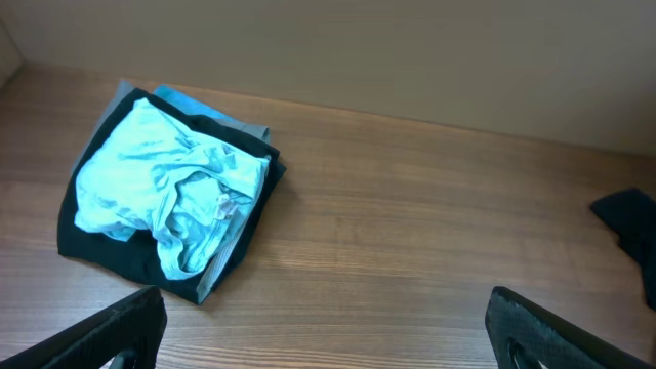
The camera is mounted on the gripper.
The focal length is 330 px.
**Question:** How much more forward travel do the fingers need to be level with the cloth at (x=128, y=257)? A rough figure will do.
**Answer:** About 27 centimeters

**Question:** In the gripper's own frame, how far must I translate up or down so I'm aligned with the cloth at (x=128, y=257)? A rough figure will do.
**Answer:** Down: 20 centimeters

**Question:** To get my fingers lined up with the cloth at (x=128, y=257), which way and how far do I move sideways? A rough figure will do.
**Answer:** Left: 26 centimeters

